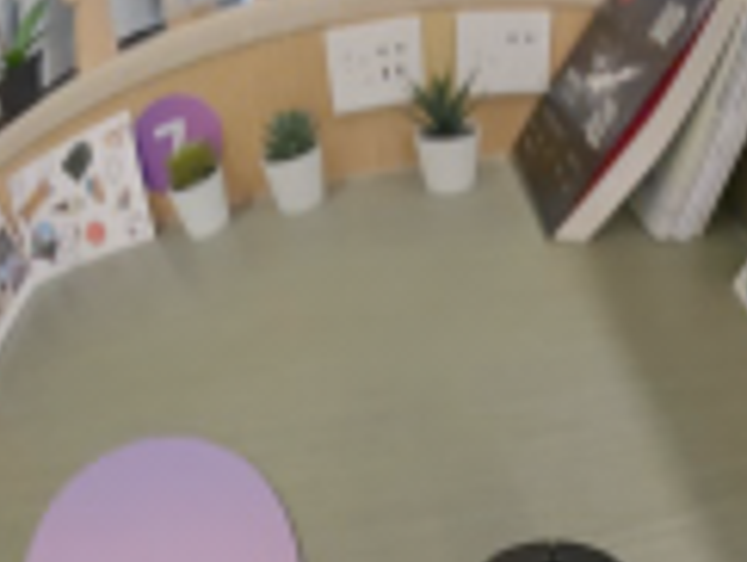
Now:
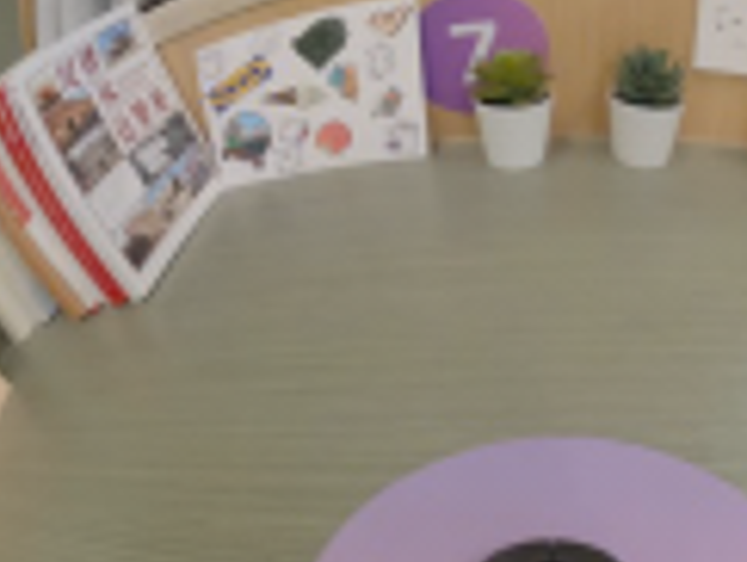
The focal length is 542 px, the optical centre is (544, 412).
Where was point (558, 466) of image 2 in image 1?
[147, 458]
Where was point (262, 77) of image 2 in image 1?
[48, 193]
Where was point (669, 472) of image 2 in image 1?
[207, 454]
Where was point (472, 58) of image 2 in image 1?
[172, 151]
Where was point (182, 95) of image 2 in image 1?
[4, 214]
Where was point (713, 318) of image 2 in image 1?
[287, 331]
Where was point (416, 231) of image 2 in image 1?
[127, 302]
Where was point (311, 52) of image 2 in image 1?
[73, 170]
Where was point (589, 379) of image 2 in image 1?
[185, 395]
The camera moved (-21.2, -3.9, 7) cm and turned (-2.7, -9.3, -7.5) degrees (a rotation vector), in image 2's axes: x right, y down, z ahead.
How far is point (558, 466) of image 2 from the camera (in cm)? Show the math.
Same point in image 1: (147, 458)
Lens distortion: too large to triangulate
Depth by eye ≈ 24.2 cm
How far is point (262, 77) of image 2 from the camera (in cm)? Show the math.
Same point in image 1: (48, 193)
Lens distortion: too large to triangulate
Depth by eye ≈ 35.3 cm
